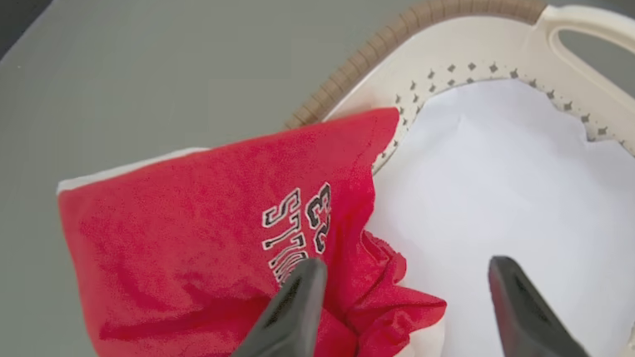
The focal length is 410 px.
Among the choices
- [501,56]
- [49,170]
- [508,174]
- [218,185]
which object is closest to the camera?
[218,185]

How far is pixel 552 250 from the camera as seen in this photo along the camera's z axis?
243mm

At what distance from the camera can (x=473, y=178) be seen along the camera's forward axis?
0.903ft

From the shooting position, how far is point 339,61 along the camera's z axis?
0.389 meters

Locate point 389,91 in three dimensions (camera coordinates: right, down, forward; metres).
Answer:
(0.043, -0.052, 0.246)

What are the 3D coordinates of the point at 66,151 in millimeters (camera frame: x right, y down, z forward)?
(-237, -23, 442)

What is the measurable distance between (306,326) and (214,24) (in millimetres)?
401

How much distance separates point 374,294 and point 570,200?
145mm

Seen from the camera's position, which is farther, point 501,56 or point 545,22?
point 501,56

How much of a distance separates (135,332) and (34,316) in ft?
0.951

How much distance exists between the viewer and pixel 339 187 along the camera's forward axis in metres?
0.246

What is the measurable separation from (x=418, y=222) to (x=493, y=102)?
0.097 meters

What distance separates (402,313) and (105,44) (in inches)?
15.78

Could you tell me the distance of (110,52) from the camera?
0.456m

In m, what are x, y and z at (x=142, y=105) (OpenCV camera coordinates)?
(-0.162, -0.067, 0.433)

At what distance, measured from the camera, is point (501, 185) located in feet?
0.873

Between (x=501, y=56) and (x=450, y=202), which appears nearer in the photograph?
(x=501, y=56)

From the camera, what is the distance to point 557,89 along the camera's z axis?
22.6 centimetres

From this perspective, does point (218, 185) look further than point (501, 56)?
No

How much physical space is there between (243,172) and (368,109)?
0.290 feet

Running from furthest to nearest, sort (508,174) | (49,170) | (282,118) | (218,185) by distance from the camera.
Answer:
(49,170)
(282,118)
(508,174)
(218,185)

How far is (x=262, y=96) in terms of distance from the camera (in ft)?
1.320

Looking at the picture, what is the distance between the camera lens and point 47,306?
16.13 inches
